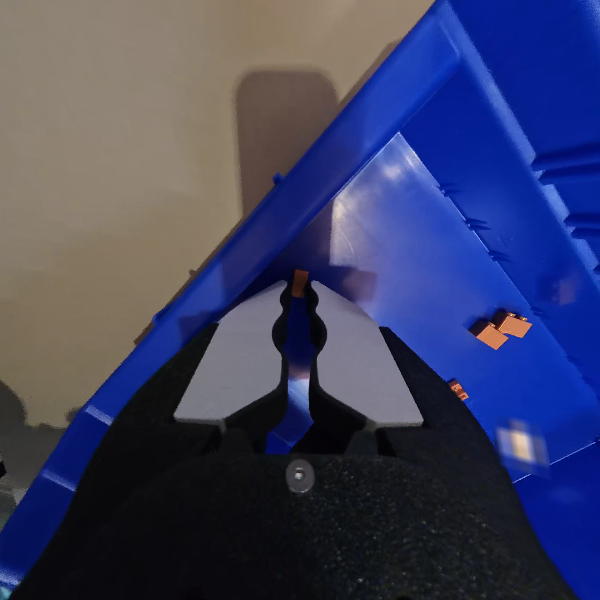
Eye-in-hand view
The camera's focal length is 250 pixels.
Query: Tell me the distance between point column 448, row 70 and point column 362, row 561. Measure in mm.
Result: ~116 millimeters
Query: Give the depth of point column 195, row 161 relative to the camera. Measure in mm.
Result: Around 126 millimeters.
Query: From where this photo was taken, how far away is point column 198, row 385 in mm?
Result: It's about 72 millimeters away.
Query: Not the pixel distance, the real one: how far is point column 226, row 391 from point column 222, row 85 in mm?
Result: Close to 132 millimeters.
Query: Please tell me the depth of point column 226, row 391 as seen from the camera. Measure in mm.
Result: About 70 millimeters from the camera.
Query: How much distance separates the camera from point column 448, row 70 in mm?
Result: The camera is 72 millimeters from point column 448, row 70.
